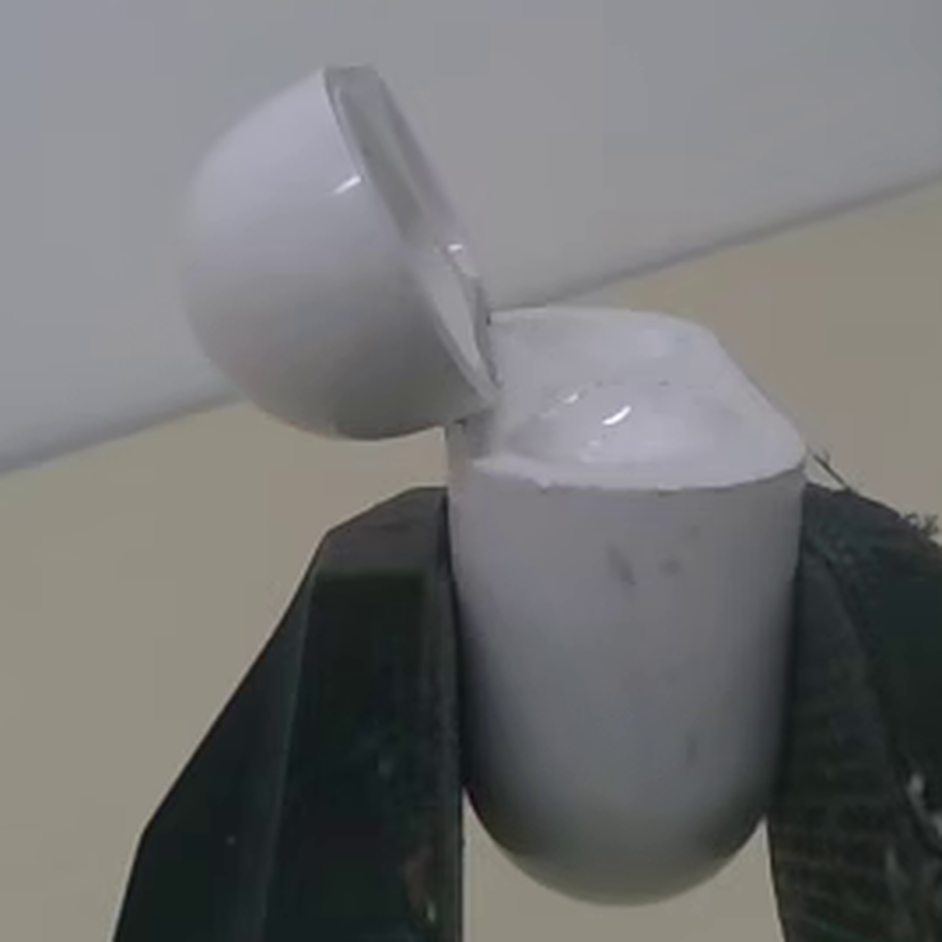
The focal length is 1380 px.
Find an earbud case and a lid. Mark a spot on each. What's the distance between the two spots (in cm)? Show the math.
Earbud case: pixel (625, 625), depth ≈ 7.4 cm
Lid: pixel (327, 260), depth ≈ 7.1 cm
Difference across the image ≈ 2.5 cm
Depth difference = 7.4 - 7.1 = 0.3 cm
Distance = √(difference across the image² + depth difference²) = √(2.5² + 0.3²) = 2.5 cm
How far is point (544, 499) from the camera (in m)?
0.07
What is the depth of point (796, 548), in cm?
8.0
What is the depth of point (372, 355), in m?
0.07
